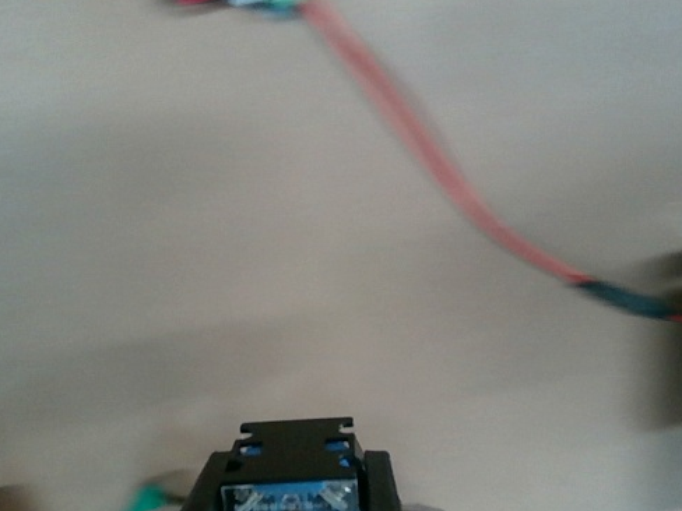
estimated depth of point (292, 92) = 23.3 cm
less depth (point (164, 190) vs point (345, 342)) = Point (164, 190)
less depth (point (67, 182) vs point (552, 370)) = Point (67, 182)
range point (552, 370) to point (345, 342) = 11.9 cm
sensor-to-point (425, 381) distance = 29.1 cm
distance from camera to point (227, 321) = 26.4 cm
